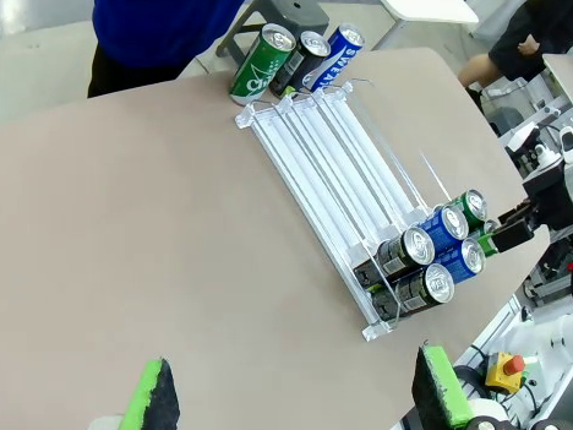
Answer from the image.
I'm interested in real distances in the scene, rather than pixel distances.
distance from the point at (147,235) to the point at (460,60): 346cm
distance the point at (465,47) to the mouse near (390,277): not in the image
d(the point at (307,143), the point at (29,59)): 143cm
